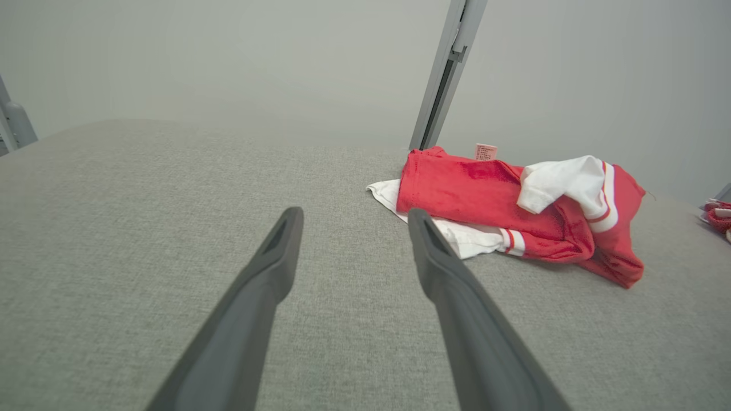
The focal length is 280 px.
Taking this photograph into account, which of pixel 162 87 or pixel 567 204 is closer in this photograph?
pixel 567 204

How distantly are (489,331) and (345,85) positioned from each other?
2.174ft

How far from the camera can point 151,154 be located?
0.304 m

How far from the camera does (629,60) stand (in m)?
0.636

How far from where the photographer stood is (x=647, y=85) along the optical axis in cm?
66.6

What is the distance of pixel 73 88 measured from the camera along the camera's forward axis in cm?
61.5

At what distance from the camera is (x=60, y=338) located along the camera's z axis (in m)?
0.141

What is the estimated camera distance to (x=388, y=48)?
2.014ft

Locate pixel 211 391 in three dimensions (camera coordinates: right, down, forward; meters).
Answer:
(-0.029, 0.037, 0.051)

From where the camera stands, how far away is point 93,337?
0.145m

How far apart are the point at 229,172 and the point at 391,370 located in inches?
9.43

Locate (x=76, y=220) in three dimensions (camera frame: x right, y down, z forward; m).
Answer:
(-0.222, 0.018, 0.206)

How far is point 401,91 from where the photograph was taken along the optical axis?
0.669 metres

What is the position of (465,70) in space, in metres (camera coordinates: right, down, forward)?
(0.238, -0.298, 0.655)

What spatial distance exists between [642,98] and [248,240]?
971 millimetres

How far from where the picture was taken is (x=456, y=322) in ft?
0.216

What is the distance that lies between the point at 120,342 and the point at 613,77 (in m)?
0.974

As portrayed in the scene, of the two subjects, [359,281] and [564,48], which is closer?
[359,281]

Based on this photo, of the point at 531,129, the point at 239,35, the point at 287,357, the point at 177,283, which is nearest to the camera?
the point at 287,357

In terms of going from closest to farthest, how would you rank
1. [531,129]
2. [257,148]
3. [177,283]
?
1. [177,283]
2. [257,148]
3. [531,129]

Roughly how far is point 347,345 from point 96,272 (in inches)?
6.68

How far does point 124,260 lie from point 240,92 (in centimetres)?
55.9

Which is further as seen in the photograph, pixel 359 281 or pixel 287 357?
pixel 359 281
